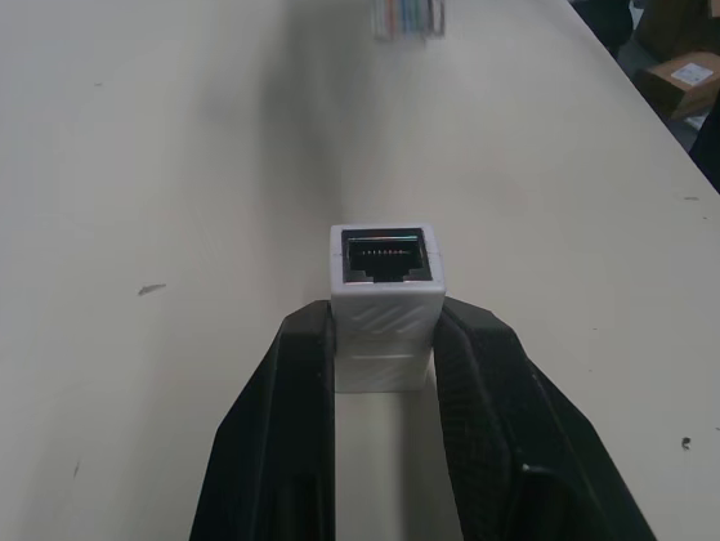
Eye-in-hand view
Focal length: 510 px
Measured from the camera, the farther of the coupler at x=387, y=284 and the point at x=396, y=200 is the point at x=396, y=200.
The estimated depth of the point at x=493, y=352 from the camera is seventy-six millimetres.
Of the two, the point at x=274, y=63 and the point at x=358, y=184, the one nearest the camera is the point at x=358, y=184.
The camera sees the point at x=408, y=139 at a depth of one hundred sixty-nine millimetres.
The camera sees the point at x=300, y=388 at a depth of sixty-nine millimetres.
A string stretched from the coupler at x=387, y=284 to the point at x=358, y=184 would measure seventy-one millimetres.
